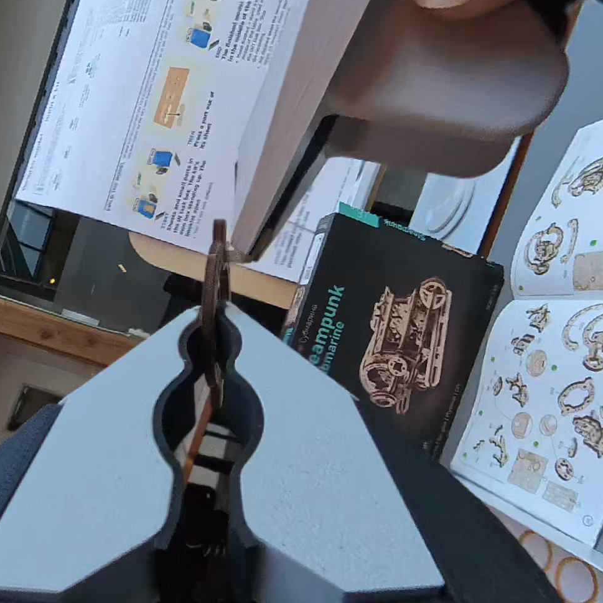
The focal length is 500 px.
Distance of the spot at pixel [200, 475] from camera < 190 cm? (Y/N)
N
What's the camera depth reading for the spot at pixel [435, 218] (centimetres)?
62.6 cm
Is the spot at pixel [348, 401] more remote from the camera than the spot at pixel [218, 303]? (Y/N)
N
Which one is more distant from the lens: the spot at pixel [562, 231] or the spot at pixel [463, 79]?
the spot at pixel [562, 231]
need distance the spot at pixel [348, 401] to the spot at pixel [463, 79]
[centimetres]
7.4 cm
